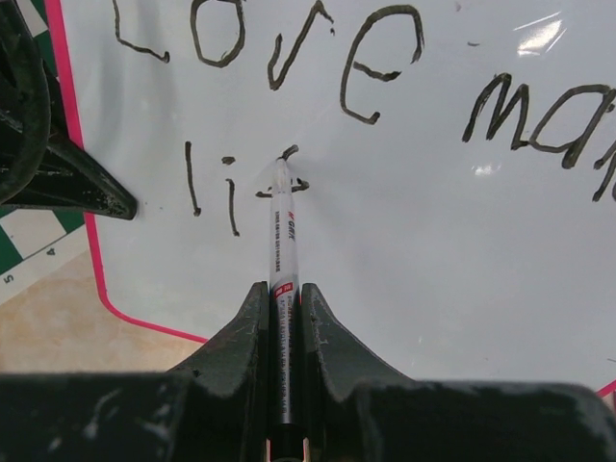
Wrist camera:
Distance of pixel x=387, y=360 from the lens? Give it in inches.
Somewhere near 11.5 in.
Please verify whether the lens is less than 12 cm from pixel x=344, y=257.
No.
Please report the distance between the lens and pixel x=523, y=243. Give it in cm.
Its depth is about 20.9 cm.
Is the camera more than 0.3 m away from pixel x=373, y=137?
No.
